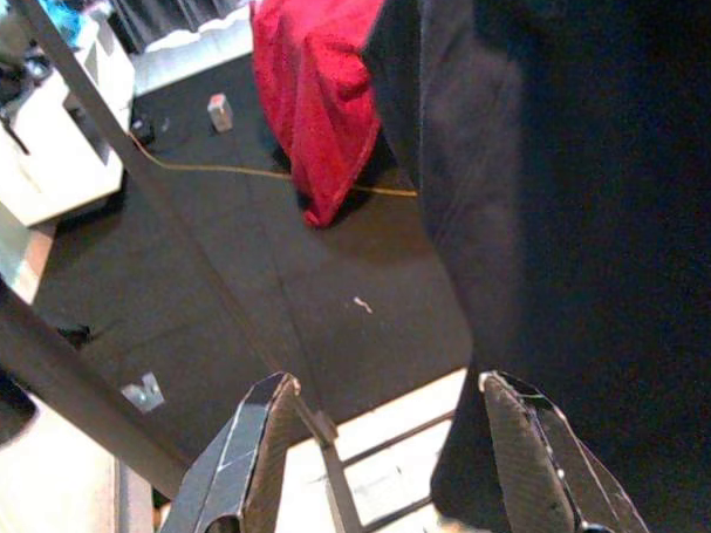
the point at (48, 503) depth from viewpoint: 0.602 m
camera depth of the point at (89, 405): 0.165 m
the point at (143, 395) / the point at (2, 519) distance: 0.494 m
estimated 3D distance, the point at (48, 503) to the point at (89, 405): 0.588 m
the point at (143, 395) depth from viewpoint: 1.089 m
deeper of the point at (2, 519) and the point at (411, 464): The point at (411, 464)
